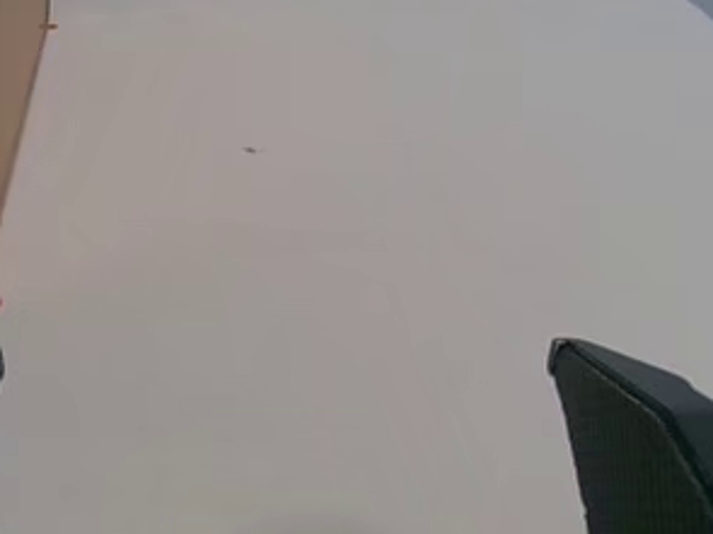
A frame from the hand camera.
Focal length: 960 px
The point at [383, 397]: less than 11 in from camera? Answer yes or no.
yes
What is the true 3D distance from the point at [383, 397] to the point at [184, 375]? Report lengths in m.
0.04 m
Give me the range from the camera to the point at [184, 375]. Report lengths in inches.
7 in
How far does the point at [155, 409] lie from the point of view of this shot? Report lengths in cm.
18 cm
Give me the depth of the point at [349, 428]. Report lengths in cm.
18 cm
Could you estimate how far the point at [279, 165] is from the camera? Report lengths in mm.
258 mm
